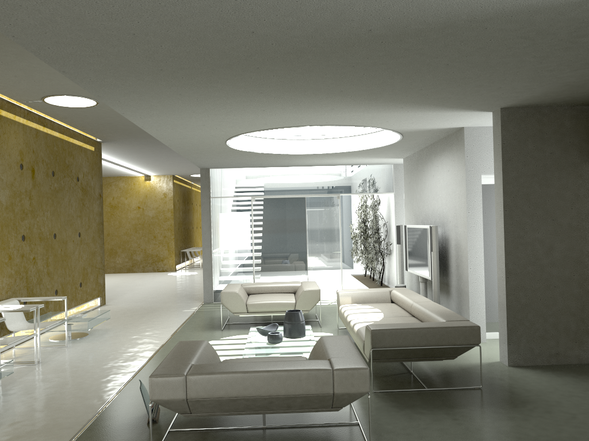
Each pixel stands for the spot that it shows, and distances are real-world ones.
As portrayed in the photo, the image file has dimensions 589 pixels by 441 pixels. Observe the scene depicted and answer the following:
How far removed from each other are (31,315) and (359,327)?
4.83 m

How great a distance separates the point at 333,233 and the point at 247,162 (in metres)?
2.27

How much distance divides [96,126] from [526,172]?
266 inches

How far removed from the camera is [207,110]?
506 cm

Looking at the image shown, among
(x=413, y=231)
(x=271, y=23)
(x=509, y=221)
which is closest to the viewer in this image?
(x=271, y=23)

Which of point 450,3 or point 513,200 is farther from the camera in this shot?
point 513,200

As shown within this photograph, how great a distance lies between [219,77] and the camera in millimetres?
3944

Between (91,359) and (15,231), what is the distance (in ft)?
7.29

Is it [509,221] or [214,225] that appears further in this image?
[214,225]

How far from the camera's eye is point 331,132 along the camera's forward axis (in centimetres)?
805

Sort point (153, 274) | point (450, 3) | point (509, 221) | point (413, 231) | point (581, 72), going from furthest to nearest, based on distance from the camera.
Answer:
1. point (153, 274)
2. point (413, 231)
3. point (509, 221)
4. point (581, 72)
5. point (450, 3)

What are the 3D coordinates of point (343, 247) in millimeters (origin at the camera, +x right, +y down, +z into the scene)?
(1586, 862, 16448)

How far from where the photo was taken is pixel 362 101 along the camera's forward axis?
4.85 meters

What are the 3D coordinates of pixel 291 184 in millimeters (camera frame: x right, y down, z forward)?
(-52, -725, 10286)

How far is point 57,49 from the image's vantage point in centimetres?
322

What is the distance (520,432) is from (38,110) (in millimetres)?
7248

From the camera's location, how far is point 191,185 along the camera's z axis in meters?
21.1

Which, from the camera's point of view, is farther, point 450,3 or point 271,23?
point 271,23

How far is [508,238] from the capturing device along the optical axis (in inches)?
209

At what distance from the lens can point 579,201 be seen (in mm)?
5344

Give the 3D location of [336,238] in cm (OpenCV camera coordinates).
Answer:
(85, 36, 1026)

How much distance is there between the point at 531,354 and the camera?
5320mm

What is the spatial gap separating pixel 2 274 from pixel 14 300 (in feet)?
1.26
